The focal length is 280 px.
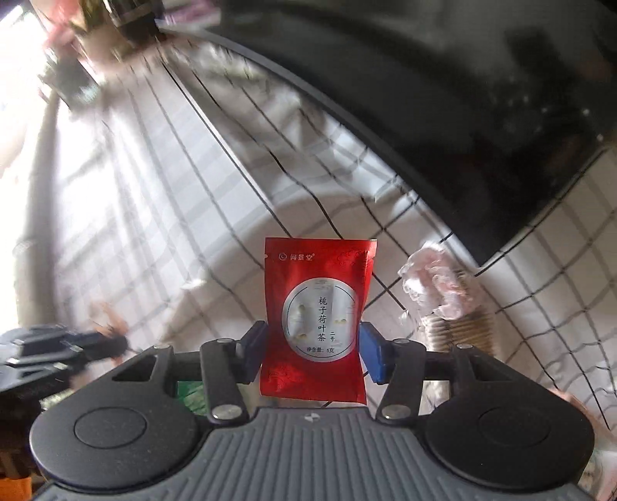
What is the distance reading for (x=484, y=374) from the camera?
0.071 m

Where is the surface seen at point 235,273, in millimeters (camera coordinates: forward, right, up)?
(302, -79, -13)

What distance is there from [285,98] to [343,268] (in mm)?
326

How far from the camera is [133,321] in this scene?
311 mm

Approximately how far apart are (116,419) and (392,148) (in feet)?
0.715

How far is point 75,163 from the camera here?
0.437 meters

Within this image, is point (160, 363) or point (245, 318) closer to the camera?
point (160, 363)

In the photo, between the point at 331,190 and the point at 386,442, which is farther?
the point at 331,190

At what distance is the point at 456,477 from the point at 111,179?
544mm

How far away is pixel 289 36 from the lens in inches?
7.90

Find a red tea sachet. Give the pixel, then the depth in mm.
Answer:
(318, 308), 128 mm

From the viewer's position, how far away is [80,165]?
43.1 centimetres

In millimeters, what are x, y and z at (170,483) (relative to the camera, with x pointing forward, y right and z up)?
(36, -25, -40)

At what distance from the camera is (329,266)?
0.419 feet

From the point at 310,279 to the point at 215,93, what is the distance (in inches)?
15.45

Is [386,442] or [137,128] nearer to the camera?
[386,442]

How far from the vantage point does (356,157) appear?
0.323 metres

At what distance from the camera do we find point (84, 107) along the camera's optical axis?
1.604ft
